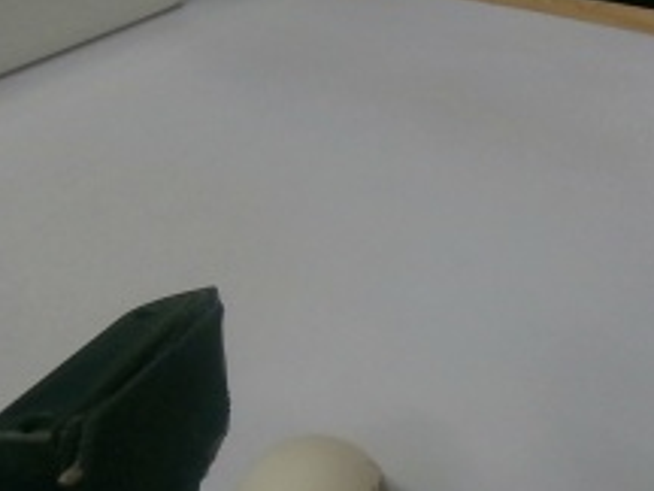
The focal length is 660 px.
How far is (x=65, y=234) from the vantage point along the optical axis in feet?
1.053

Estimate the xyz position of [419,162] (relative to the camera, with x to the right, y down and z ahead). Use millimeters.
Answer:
(47, -42, 331)

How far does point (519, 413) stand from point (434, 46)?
306 millimetres

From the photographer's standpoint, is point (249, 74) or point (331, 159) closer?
point (331, 159)

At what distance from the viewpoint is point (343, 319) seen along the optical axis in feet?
0.816

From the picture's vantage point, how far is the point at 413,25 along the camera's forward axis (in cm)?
47.8

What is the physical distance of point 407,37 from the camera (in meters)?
0.462

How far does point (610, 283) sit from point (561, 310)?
2.5cm

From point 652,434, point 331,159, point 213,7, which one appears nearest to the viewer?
point 652,434

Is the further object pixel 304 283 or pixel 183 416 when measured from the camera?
pixel 304 283

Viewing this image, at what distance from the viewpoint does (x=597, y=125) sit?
33.5 centimetres

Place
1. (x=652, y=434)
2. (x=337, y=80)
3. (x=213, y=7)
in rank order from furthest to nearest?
1. (x=213, y=7)
2. (x=337, y=80)
3. (x=652, y=434)

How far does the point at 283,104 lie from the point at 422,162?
109 mm

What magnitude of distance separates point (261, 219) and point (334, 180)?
0.140ft

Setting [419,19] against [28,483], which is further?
[419,19]

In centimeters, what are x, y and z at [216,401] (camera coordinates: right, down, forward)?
(-1.4, 2.1, 9.0)

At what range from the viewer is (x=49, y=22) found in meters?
0.481

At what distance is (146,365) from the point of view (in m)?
0.077

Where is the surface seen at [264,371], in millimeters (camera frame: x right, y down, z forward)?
(-21, 44, 235)

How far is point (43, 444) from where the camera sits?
63mm

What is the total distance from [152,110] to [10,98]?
100mm

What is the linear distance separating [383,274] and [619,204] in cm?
11.2

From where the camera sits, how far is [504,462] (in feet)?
0.624
